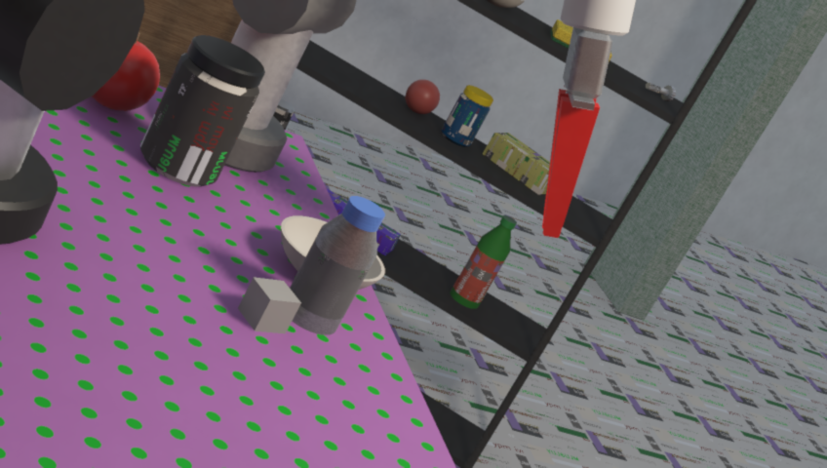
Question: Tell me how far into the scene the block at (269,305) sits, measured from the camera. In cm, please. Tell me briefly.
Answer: Depth: 101cm.

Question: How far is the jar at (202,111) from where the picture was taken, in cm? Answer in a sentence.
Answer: It's 115cm away.

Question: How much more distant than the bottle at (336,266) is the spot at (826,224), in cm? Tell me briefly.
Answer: 435cm farther.

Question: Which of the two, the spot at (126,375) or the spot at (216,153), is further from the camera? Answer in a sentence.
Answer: The spot at (216,153) is further.

